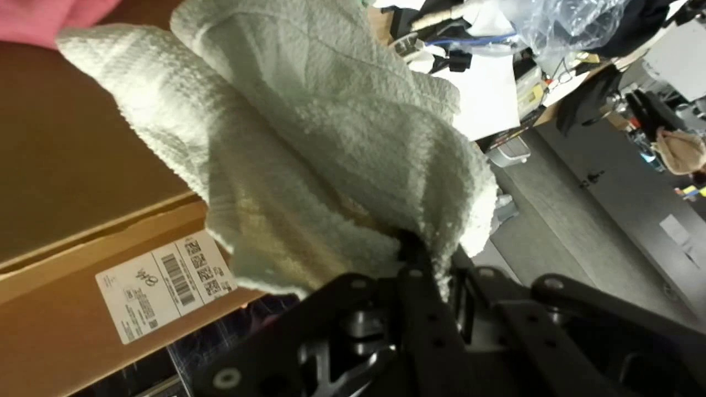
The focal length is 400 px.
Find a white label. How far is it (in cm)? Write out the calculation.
Pixel: (165, 286)
Opposite edges: (150, 251), (180, 317)
Apparent size = √((180 − 150)² + (317 − 251)²) = 72 px
True size ≈ 9.9 cm
Depth = focal length × true size ÷ apparent size = 400 × 9.9 ÷ 72 = 55.0 cm
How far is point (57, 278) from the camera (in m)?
0.509
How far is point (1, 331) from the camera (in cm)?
47.4
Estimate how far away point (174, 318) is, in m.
0.521
